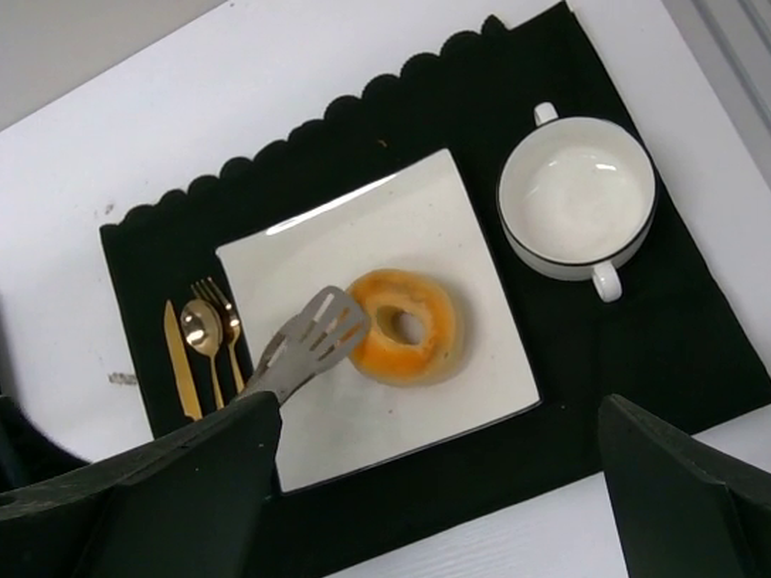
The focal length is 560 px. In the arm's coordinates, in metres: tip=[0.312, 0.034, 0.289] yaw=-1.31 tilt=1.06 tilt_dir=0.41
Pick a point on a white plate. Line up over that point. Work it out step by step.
White plate: at (408, 220)
Where the gripper would land: (545, 424)
Gap right in the picture ≈ -0.102 m
Gap up in the picture ≈ 0.159 m
Picture right, in the arm's axes = (cos(yaw), sin(yaw)) = (cos(-1.31), sin(-1.31)) = (0.258, -0.966)
Picture up, in the arm's axes = (-sin(yaw), cos(yaw)) = (0.966, 0.258)
Move = gap right × picture right + gap up × picture up = -0.102 × (0.258, -0.966) + 0.159 × (0.966, 0.258) = (0.127, 0.140) m
New position = tip + move = (0.312, 0.034) + (0.127, 0.140) = (0.439, 0.174) m
Length of the move = √(0.127² + 0.140²) = 0.189 m
Lined up before the move (within 0.02 m)? 0.189 ≥ 0.02, so no
